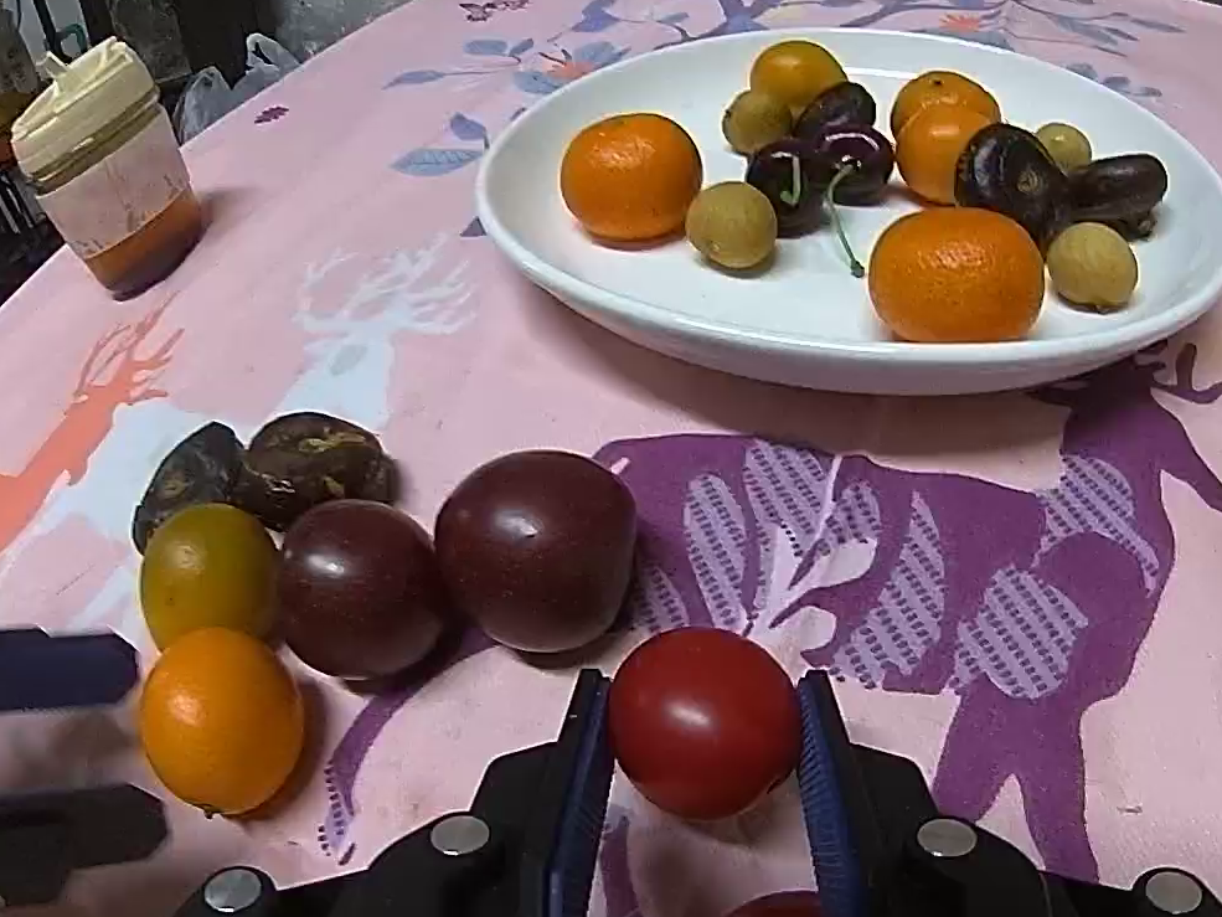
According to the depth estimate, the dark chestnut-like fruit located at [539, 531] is 14 cm from the camera.
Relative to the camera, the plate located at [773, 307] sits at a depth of 21 cm.
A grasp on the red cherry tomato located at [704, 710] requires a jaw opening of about 3 cm.
